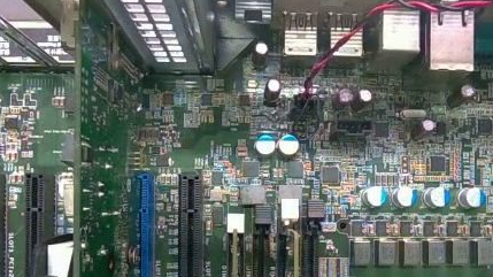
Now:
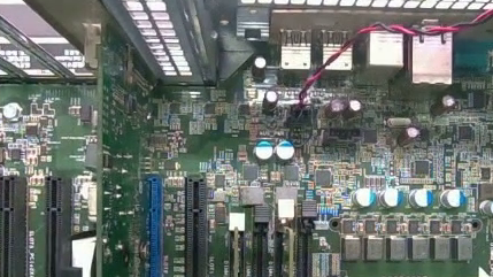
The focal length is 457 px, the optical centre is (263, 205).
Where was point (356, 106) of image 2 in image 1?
[367, 96]
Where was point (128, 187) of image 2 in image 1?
[113, 185]
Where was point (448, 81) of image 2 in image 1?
[470, 67]
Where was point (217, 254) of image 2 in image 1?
[214, 259]
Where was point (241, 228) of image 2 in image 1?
[241, 230]
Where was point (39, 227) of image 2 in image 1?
[19, 228]
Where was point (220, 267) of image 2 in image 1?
[217, 272]
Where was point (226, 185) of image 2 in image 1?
[224, 183]
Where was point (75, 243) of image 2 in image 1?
[51, 247]
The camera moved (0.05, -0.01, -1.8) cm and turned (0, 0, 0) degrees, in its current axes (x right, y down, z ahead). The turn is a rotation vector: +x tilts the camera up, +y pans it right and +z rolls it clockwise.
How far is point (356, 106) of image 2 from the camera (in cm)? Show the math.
Match in image 1: (367, 96)
Lens distortion: small
Corrected for the turn = (367, 96) rotated by (0, 0, 0) degrees = (367, 96)
Disparity in x = 367 - 356 = 11 px
Pixels from centre = 367 - 263 = 104 px
Depth = (focal length * move right - pixels from centre * move ahead) / disparity = (457 * 0.05 - 104 * (-1.8)) / 11 = (22.85 - (-187.2)) / 11 = 210.05 / 11 = 19.1 cm
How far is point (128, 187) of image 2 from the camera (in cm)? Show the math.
Match in image 1: (113, 185)
Lens distortion: small
Corrected for the turn = (113, 185) rotated by (0, 0, 0) degrees = (113, 185)
Disparity in x = 113 - 128 = -15 px
Pixels from centre = 113 - 263 = -150 px
Depth = (focal length * move right - pixels from centre * move ahead) / disparity = (457 * 0.05 - (-150) * (-1.8)) / (-15) = (22.85 - 270) / (-15) = -247.15 / (-15) = 16.5 cm
